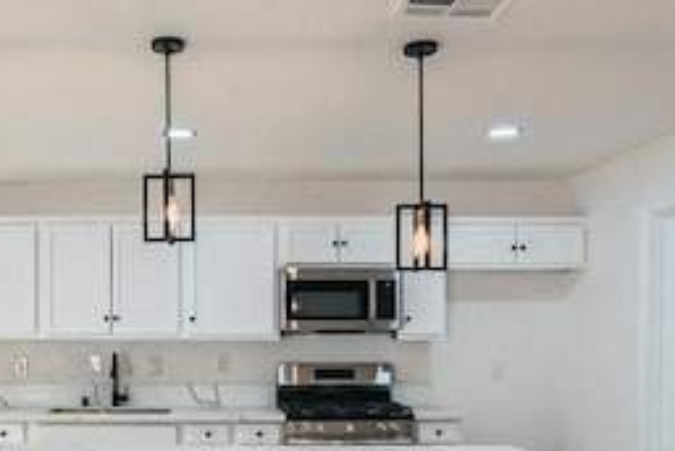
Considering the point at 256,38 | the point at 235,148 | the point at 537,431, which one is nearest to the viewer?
the point at 256,38

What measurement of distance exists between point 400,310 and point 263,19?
2772 mm

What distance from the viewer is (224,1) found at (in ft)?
8.17

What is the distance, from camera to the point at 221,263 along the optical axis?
4.84m

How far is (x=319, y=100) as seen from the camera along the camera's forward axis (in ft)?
11.7

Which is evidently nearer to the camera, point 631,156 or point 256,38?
point 256,38

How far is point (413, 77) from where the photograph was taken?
3.34 m

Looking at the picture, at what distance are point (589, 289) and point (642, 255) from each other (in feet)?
2.06

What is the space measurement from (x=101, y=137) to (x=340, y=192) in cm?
186

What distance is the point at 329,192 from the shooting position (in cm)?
530

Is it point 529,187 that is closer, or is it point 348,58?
point 348,58

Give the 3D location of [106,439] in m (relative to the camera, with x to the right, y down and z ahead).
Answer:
(-1.37, 1.26, 4.27)

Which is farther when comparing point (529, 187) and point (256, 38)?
point (529, 187)

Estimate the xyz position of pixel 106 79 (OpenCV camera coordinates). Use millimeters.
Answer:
(-943, -583, 3104)

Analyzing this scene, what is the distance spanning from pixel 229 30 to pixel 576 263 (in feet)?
10.9

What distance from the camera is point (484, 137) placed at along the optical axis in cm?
436

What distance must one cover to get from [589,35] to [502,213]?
2531 millimetres

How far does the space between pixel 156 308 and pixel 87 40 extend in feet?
7.68

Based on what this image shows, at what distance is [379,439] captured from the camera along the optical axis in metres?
4.62

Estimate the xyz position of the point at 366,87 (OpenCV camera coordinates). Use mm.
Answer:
(91, -559, 3420)

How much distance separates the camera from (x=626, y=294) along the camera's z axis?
15.7 feet

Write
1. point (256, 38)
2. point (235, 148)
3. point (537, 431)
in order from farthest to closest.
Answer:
point (537, 431)
point (235, 148)
point (256, 38)

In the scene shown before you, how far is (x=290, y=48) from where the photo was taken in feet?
9.57
